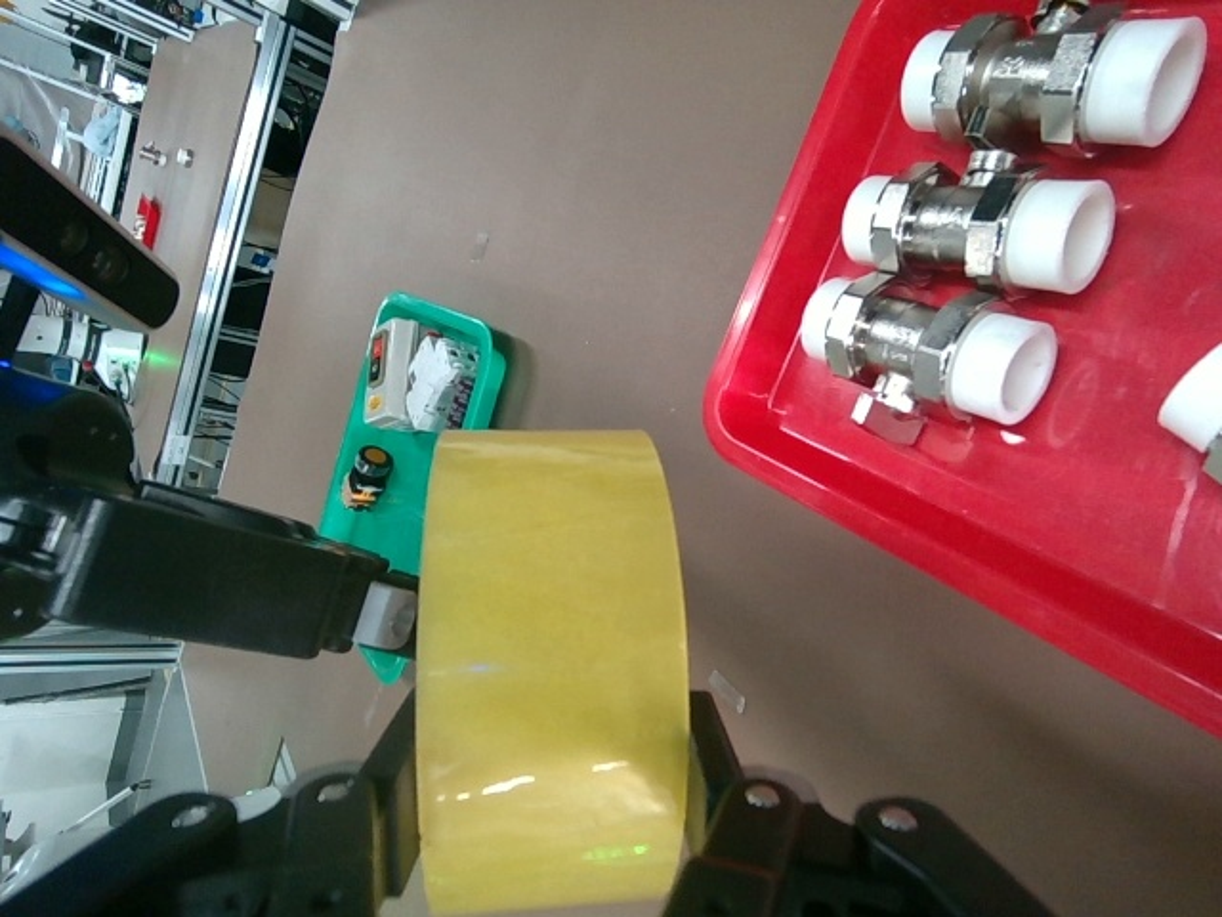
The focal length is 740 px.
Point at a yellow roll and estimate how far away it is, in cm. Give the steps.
Pixel: (554, 640)
Endpoints: (419, 672), (686, 672)
Apparent size = 686 - 419 = 267 px
Real size ~ 4.2 cm
Depth = focal length * real size / apparent size = 740 * 4.2 / 267 = 11.6 cm
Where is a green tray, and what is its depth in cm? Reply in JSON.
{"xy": [388, 530], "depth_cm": 75.1}
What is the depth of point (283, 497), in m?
1.034
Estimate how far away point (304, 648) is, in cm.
15.8
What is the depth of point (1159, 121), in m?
0.270
